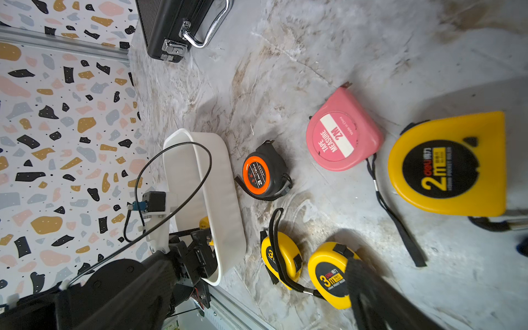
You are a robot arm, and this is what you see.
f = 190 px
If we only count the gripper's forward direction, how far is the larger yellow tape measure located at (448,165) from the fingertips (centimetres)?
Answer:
4 centimetres.
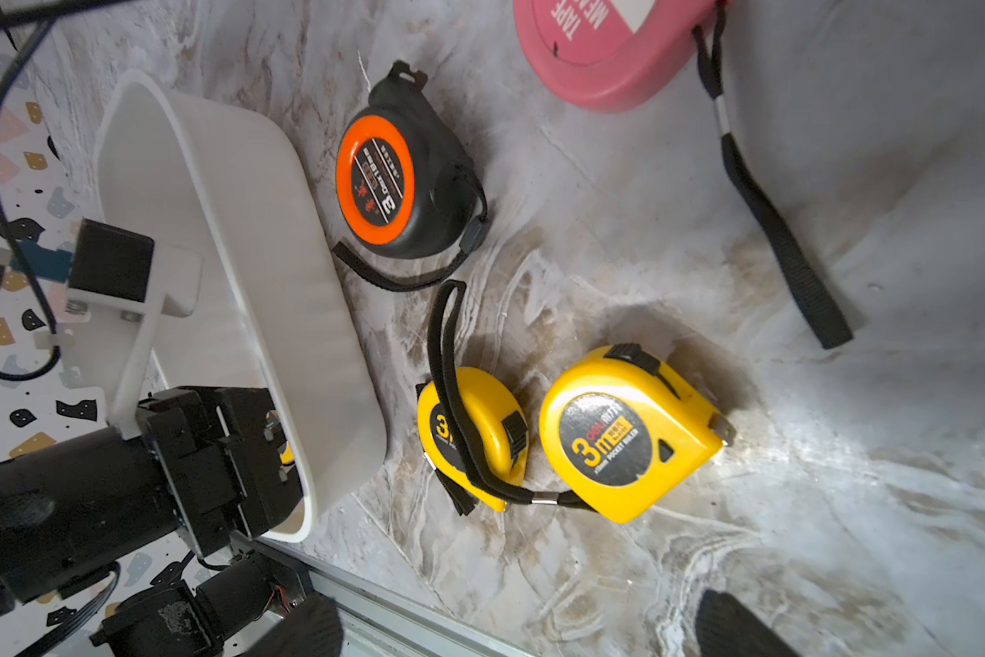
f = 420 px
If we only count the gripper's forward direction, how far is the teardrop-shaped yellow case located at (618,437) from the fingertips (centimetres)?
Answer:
6 centimetres.
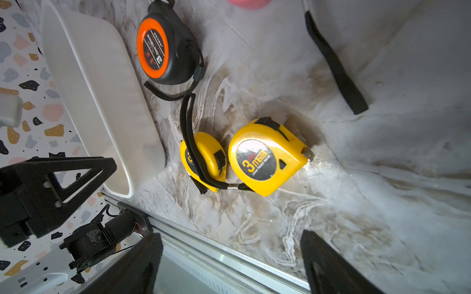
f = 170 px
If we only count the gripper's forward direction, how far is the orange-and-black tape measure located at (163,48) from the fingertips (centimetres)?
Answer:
10 centimetres.
